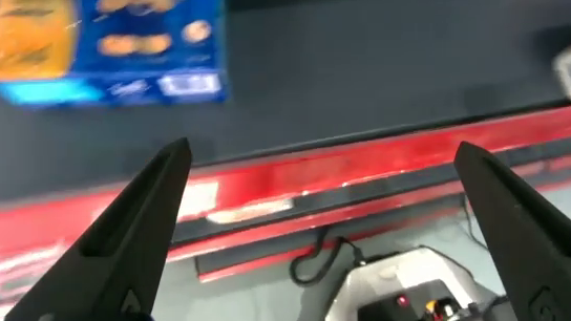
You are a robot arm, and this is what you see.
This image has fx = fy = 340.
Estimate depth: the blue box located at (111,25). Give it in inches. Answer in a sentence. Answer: The camera is 10.0 inches from the blue box located at (111,25).
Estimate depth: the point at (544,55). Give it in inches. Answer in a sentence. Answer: The camera is 13.1 inches from the point at (544,55).
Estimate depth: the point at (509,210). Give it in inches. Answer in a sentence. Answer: The camera is 3.7 inches from the point at (509,210).
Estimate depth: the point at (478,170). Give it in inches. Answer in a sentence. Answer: The camera is 4.4 inches from the point at (478,170).
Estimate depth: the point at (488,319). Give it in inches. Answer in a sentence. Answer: The camera is 13.8 inches from the point at (488,319).
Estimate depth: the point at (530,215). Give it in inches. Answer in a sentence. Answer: The camera is 3.6 inches from the point at (530,215).
